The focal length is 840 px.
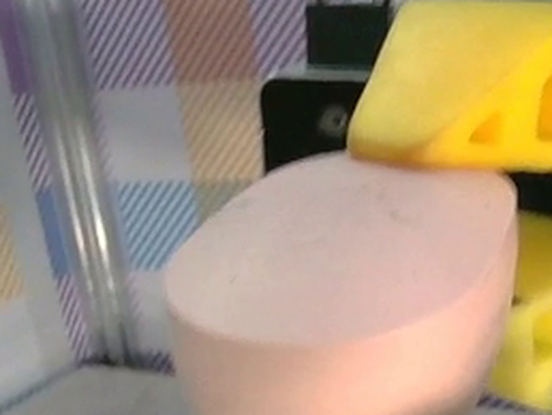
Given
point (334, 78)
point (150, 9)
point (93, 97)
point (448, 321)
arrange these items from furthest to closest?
1. point (93, 97)
2. point (150, 9)
3. point (334, 78)
4. point (448, 321)

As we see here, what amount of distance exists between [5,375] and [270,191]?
730 millimetres

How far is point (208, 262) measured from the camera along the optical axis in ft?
0.336

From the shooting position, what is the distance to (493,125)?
0.122 m

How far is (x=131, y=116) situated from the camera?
82.0 centimetres

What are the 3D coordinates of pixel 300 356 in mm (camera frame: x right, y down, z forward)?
(3, 15, 87)

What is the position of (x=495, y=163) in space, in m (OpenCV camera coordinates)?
(0.033, -0.007, 0.123)

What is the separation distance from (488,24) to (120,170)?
736 mm

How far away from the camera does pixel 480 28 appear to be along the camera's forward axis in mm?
128

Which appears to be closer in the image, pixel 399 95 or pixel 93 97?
pixel 399 95

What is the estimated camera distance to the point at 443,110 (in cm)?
12.0

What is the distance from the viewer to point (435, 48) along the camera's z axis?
0.426 feet

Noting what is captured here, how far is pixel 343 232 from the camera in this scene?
10.3 centimetres

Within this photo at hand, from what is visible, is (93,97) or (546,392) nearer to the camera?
(546,392)

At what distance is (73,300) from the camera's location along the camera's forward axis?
2.826ft

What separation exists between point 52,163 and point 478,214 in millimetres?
771

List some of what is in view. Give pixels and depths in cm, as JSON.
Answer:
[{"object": "pink charging case", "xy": [345, 324], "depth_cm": 8.9}]

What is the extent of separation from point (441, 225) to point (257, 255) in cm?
2.3
